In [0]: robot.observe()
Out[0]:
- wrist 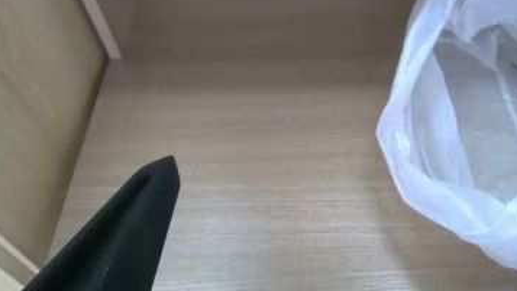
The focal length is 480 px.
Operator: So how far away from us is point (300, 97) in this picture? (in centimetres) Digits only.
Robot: 57.2
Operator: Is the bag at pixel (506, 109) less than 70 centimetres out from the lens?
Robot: Yep
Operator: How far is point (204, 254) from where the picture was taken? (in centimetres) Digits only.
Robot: 45.1
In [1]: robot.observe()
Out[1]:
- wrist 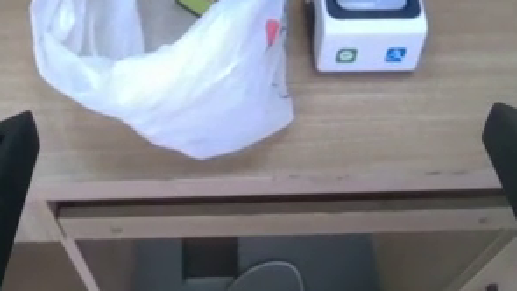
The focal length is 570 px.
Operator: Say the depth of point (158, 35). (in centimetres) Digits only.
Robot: 55.8
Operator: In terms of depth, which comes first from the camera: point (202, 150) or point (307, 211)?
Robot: point (202, 150)
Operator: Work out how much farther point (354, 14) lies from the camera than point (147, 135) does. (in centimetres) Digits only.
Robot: 7.5
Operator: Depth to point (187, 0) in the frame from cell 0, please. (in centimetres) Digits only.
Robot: 70.6
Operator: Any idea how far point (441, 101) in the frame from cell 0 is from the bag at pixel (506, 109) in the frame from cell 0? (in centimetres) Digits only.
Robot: 10.1
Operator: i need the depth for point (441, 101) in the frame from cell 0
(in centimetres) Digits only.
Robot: 49.7
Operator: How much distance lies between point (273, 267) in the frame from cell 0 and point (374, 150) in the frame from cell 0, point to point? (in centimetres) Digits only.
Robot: 17.7
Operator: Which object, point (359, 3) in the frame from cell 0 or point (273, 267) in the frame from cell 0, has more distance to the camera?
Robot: point (359, 3) in the frame from cell 0
